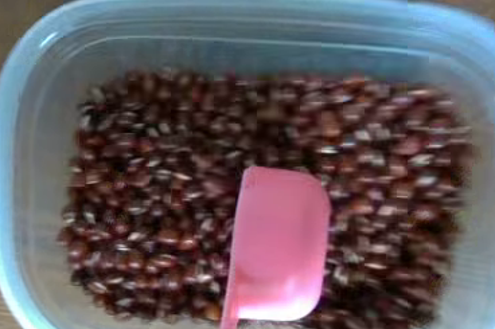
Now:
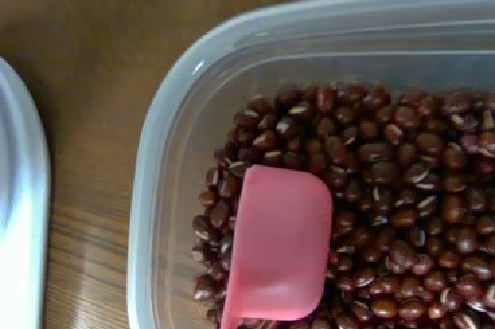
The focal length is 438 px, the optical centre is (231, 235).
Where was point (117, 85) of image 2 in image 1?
out of view
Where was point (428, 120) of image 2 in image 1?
[236, 93]
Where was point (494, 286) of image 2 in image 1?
hidden
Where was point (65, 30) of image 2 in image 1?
out of view
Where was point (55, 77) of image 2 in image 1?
out of view
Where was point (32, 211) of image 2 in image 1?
out of view
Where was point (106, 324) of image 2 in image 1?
out of view
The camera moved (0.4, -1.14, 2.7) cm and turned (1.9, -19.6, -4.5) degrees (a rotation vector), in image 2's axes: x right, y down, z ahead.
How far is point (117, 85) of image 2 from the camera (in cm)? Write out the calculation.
Same point in image 1: out of view, so can't triangulate
Estimated depth ≈ 22.7 cm
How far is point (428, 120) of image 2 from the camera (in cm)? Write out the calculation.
Same point in image 1: (236, 93)
Lens distortion: small
Corrected for the turn = (236, 93) rotated by (-1.9, 19.6, 4.5) degrees = (403, 107)
Parallax in x = 403 − 428 = -25 px
Pixels from centre = 403 − 231 = 172 px
Depth = (focal length × move right − pixels from centre × move ahead) ÷ parallax = (438 × 0.4 − 172 × 2.7) ÷ (-25) = (175.2 − 464.4) ÷ (-25) = -289.2 ÷ (-25) = 11.6 cm
